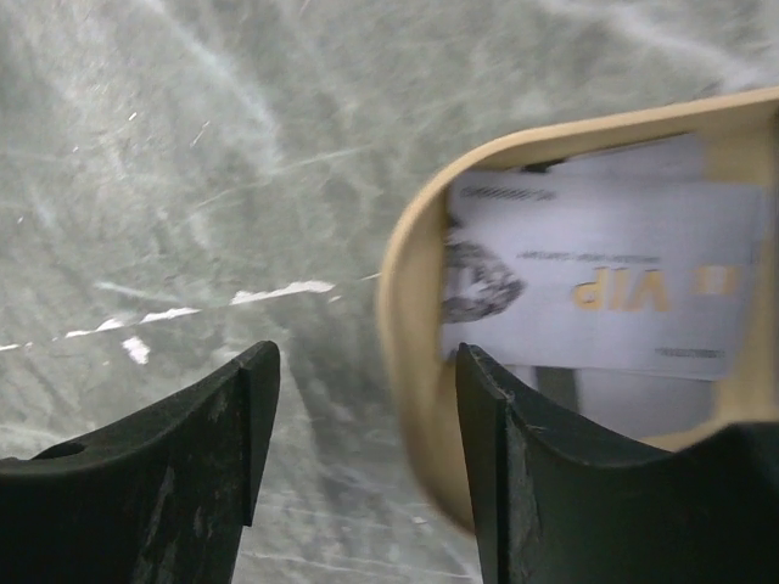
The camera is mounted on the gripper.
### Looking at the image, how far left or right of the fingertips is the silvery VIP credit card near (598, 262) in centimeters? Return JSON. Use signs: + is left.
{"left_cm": -6.6}

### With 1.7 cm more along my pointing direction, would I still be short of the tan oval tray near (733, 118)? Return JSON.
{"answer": true}

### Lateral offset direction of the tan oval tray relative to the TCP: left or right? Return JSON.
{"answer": "right"}

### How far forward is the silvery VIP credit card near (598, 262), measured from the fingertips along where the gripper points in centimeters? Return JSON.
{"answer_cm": 2.1}

